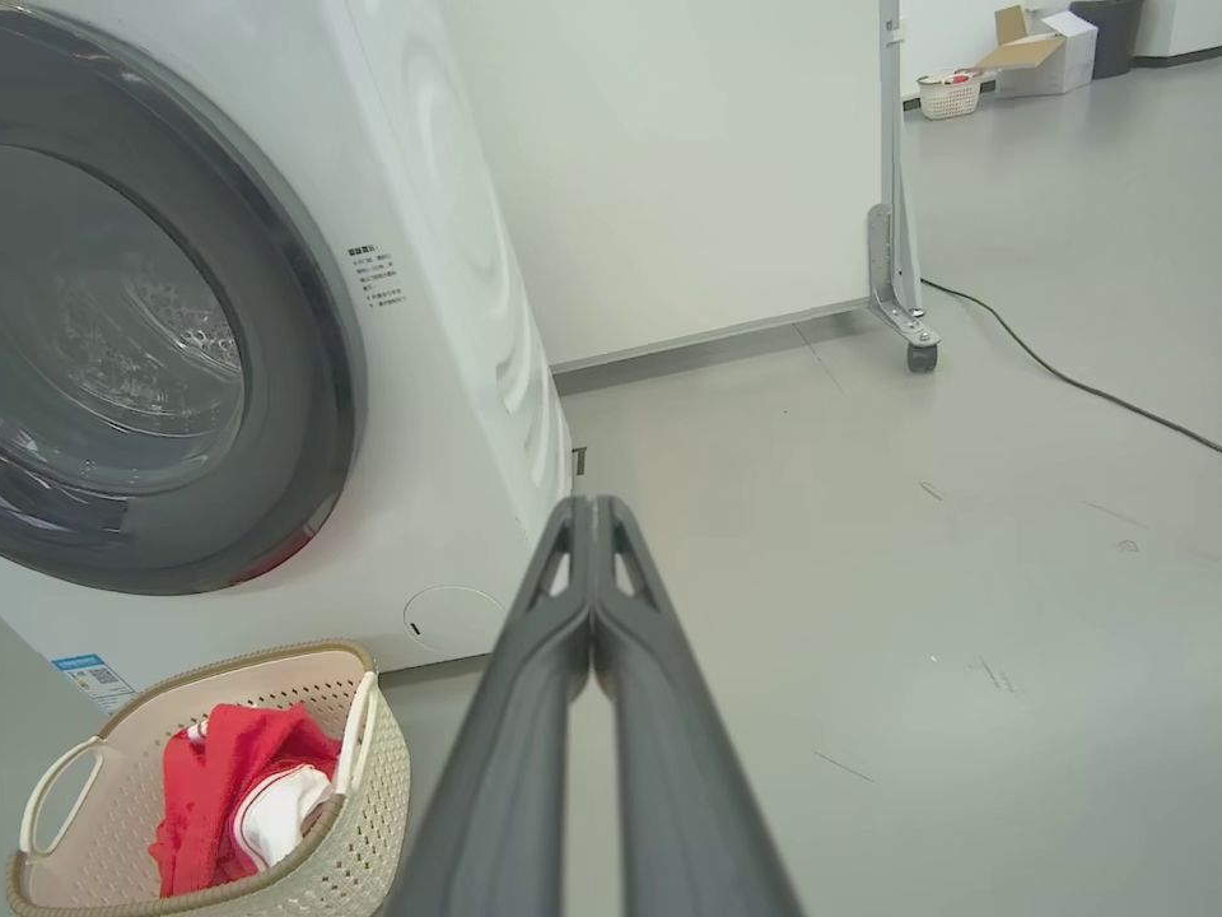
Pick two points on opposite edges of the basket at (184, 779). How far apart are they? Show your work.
Real size ≈ 31.8 cm
Edges: (41, 779), (407, 779)
Size in pixels = 407 − 41 = 366 px
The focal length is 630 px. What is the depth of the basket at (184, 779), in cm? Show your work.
Distance from the camera = focal length × real size ÷ size in pixels = 630 × 31.8 ÷ 366 = 54.7 cm
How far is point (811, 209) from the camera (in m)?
1.018
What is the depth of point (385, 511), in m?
0.572
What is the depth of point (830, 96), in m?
0.925
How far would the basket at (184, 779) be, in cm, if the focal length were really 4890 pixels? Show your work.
Distance from the camera = focal length × real size ÷ size in pixels = 4890 × 31.8 ÷ 366 = 424.9 cm
